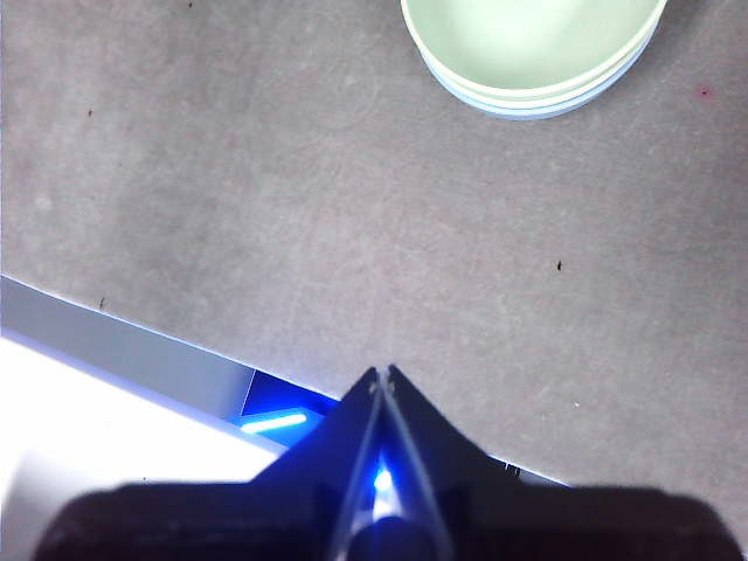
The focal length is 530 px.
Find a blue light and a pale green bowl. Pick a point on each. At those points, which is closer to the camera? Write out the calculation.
Blue light: pixel (382, 482), depth ≈ 12.2 cm
Pale green bowl: pixel (507, 49), depth ≈ 34.3 cm
Compare the depths: 12.2 < 34.3
Closer to the camera: blue light
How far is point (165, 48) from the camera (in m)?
0.423
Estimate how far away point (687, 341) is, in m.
0.314
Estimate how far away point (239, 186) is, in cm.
39.8
